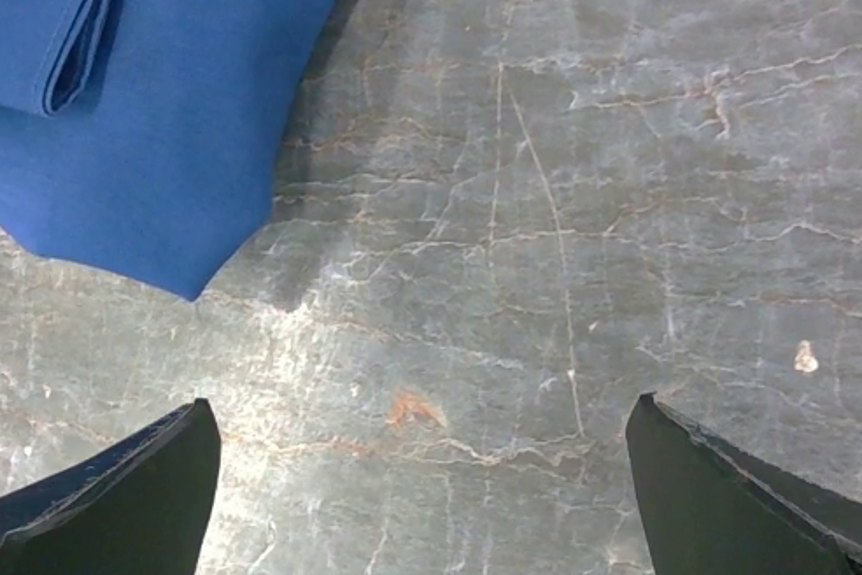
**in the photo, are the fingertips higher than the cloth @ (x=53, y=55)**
no

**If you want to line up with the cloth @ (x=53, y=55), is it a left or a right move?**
left

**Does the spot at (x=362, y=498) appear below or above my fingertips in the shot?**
below

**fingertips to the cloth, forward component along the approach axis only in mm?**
90 millimetres

